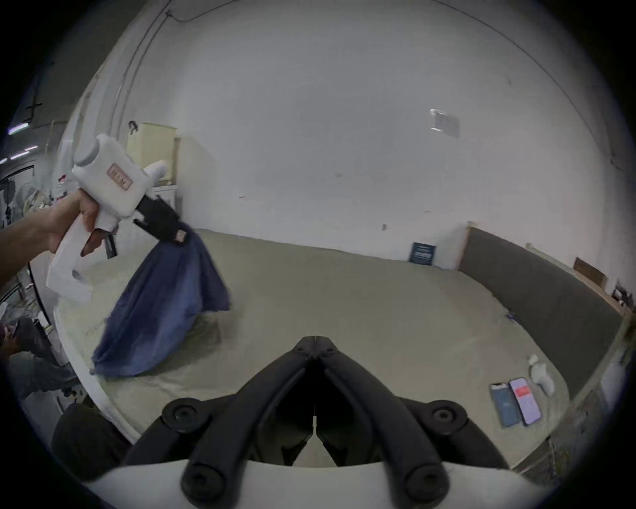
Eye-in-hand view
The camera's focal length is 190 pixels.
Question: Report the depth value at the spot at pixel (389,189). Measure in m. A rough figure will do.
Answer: 1.10

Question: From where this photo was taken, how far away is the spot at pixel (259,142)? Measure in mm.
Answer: 1074

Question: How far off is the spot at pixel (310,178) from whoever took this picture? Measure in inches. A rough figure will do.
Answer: 44

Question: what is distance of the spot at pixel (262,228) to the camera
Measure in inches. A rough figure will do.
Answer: 50

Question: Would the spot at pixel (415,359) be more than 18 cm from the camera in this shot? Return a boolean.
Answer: True

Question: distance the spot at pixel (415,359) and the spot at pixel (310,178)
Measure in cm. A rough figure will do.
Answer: 109

